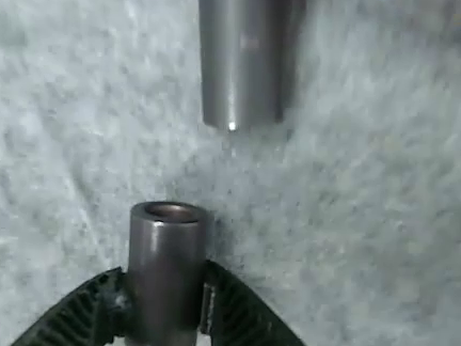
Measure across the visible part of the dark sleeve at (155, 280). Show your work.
Physical size ≈ 1.9 cm
Endpoints: (126, 278), (202, 284)
Size in pixels = √((202 - 126)² + (284 - 278)²) = 76 px
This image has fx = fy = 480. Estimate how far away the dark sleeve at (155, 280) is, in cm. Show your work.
Depth = focal length × physical size / size in pixels = 480 × 1.9 / 76 = 12.0 cm
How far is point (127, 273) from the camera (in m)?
0.122
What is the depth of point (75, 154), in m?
0.123
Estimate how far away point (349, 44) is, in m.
0.110
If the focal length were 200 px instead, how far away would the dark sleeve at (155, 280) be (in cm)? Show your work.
Depth = focal length × physical size / size in pixels = 200 × 1.9 / 76 = 5.0 cm
